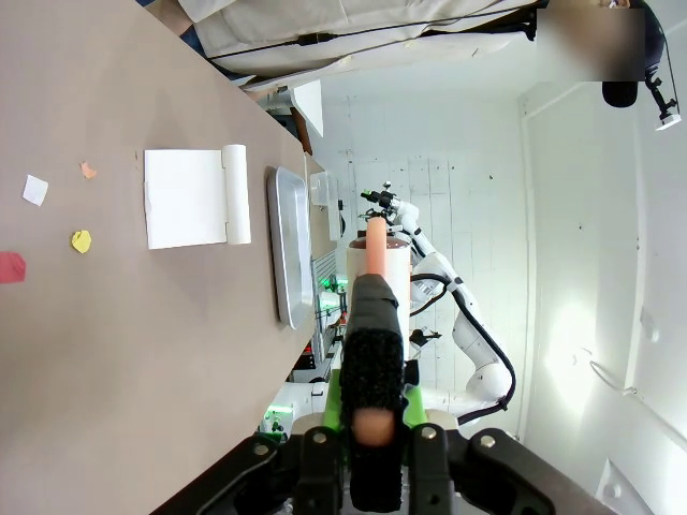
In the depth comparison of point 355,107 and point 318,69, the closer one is point 318,69.
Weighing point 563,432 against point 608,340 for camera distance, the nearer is point 608,340.
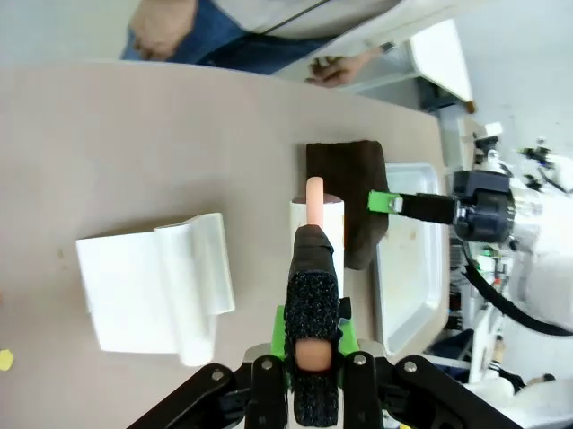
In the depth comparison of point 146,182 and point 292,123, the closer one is point 146,182.
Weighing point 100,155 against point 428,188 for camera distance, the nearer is point 100,155.
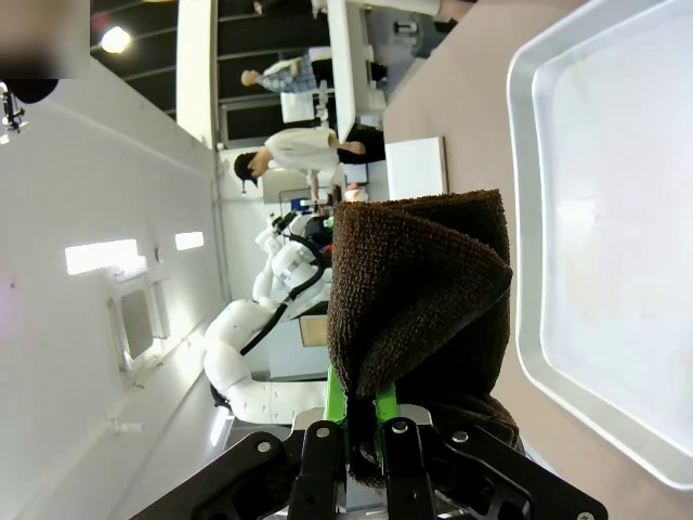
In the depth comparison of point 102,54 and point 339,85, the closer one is point 339,85.
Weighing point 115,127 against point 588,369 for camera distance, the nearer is point 588,369.
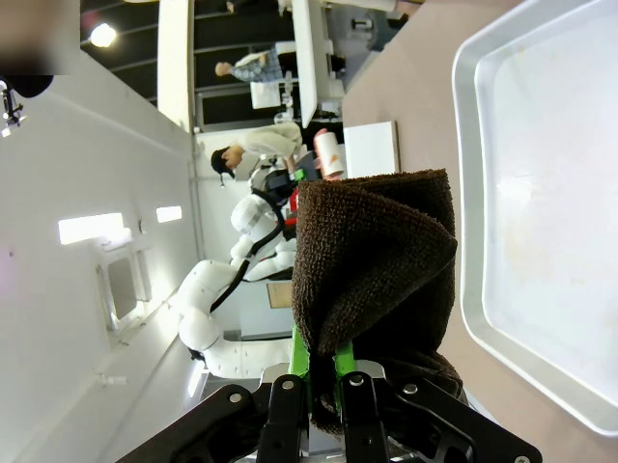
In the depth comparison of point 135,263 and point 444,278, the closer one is point 444,278.
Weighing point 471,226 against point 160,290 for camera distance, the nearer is point 471,226.
